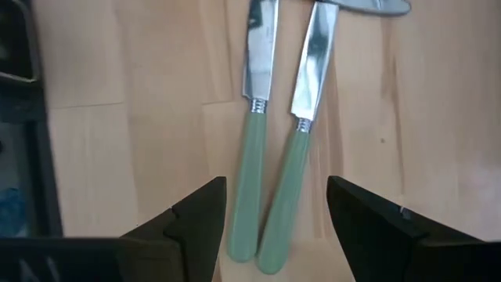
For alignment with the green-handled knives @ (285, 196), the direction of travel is right.
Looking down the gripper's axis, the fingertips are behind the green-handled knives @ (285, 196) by 4.2 cm.
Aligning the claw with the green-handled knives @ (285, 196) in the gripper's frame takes 1.0 cm to the right and 3.3 cm down.
